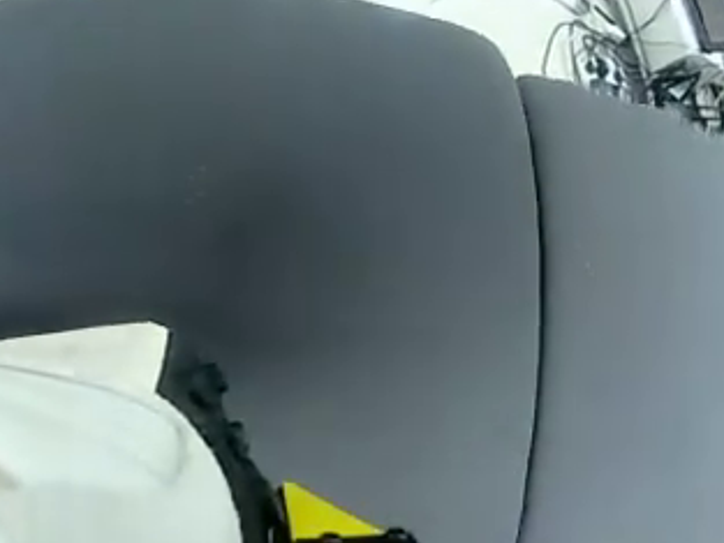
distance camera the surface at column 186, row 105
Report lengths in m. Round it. about 0.23m
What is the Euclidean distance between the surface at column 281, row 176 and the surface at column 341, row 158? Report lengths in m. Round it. about 0.03m
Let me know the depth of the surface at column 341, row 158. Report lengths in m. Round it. about 0.25m
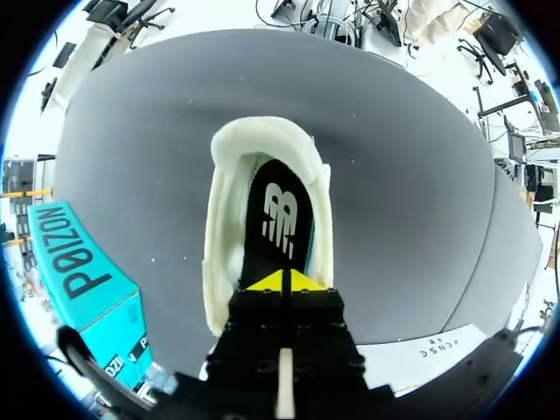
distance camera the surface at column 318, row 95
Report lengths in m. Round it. about 0.17m
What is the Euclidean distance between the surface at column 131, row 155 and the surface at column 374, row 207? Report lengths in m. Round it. about 0.32m
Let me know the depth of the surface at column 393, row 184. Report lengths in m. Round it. about 0.18m
